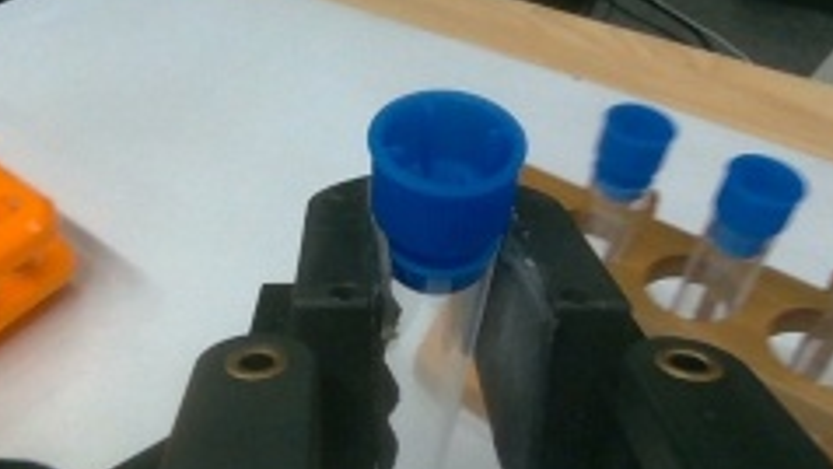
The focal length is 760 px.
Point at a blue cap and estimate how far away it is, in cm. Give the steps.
Pixel: (449, 145)
Edges: (446, 92), (446, 288)
Size in pixels = 288 - 92 = 196 px
Actual size ≈ 2.0 cm
Distance from the camera = focal length × actual size / size in pixels = 760 × 2.0 / 196 = 7.8 cm
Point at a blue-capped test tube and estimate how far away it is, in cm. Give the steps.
Pixel: (638, 131)
Edges: (593, 173), (650, 190)
Size in pixels = √((650 - 593)² + (190 - 173)²) = 59 px
Actual size ≈ 1.3 cm
Distance from the camera = focal length × actual size / size in pixels = 760 × 1.3 / 59 = 16.7 cm
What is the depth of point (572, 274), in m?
0.079
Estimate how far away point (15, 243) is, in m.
0.285
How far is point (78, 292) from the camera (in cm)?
32.7
